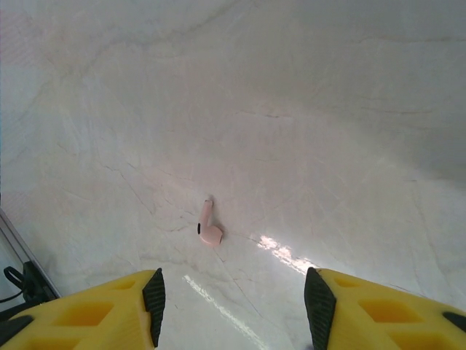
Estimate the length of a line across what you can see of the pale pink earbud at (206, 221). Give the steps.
Actual span ≈ 2.7 cm
Edges: (202, 208), (214, 245)
Span in the image = √((214 − 202)² + (245 − 208)²) = 39 px
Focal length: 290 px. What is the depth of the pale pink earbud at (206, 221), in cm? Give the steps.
Depth = focal length × actual span ÷ span in the image = 290 × 2.7 ÷ 39 = 20.1 cm
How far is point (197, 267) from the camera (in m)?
0.22
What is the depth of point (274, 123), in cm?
17.0
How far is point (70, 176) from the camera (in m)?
0.34
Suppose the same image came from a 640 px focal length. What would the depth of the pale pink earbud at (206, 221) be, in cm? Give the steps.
Depth = focal length × actual span ÷ span in the image = 640 × 2.7 ÷ 39 = 44.3 cm
